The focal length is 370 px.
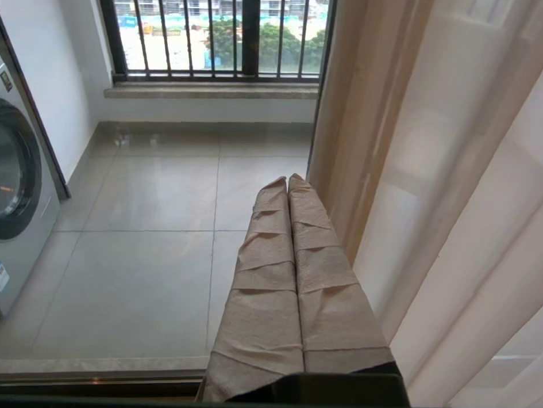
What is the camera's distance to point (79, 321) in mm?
1235

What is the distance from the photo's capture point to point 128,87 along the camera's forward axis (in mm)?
1914

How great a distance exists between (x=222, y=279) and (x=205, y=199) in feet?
1.428

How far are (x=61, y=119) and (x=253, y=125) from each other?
0.945 meters

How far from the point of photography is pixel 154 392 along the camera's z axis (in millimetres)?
1093

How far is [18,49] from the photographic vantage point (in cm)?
128.0

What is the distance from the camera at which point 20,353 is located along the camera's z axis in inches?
45.27

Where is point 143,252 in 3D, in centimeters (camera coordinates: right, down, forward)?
(-51.1, 19.3, 145.1)

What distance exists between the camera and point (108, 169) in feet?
5.864

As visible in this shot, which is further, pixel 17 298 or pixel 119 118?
pixel 119 118

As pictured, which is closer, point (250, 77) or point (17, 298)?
point (17, 298)

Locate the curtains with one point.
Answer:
[473,188]

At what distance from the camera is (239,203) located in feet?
5.488

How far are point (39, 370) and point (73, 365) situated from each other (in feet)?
0.306

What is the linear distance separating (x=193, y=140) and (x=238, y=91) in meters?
0.348

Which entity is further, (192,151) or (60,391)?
(192,151)

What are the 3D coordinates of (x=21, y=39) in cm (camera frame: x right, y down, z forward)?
(-90.2, -59.0, 129.9)

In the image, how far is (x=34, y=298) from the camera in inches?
50.61
